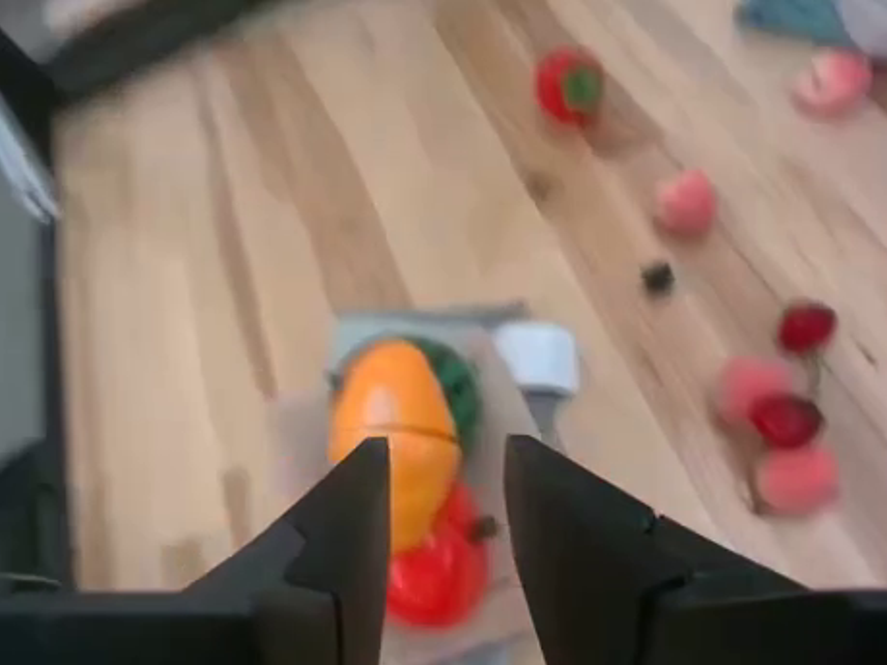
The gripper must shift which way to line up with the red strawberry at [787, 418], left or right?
right

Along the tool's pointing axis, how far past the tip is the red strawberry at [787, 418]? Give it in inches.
5.1

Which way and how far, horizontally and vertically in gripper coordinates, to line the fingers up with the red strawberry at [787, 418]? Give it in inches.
right 5.8, down 2.2

